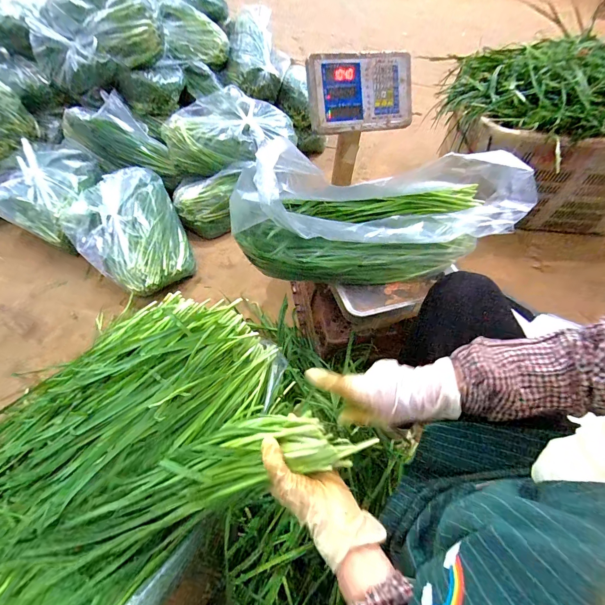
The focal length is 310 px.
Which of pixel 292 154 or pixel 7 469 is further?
pixel 7 469

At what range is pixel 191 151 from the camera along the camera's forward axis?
1100mm

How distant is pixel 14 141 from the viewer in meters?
1.107

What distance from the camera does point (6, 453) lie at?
522mm

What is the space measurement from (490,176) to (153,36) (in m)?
1.153

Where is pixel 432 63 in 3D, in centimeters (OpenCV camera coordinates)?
(48.3, -89.1, 116.7)

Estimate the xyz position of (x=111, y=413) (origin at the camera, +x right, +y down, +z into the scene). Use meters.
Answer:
(-0.325, 0.189, 0.534)

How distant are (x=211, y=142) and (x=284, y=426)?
1.042 m

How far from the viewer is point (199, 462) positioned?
39.9cm

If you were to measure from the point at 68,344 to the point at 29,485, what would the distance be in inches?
20.49

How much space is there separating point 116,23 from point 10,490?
1.309m

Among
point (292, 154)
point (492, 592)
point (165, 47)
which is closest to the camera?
point (492, 592)

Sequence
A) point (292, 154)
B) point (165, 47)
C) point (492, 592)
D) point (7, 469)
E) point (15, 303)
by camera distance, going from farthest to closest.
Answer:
point (165, 47), point (15, 303), point (7, 469), point (292, 154), point (492, 592)

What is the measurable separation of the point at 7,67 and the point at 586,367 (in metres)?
1.902

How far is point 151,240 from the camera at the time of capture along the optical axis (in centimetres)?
92.0

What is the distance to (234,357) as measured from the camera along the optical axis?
627mm

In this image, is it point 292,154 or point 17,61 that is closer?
point 292,154

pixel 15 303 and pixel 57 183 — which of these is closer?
pixel 15 303

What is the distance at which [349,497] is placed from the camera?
1.135 ft

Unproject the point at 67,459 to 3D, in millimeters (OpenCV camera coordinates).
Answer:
(-376, 251, 502)

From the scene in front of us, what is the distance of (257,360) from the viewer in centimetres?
64.4

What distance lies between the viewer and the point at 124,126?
109.0 centimetres

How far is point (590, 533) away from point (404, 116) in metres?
0.817
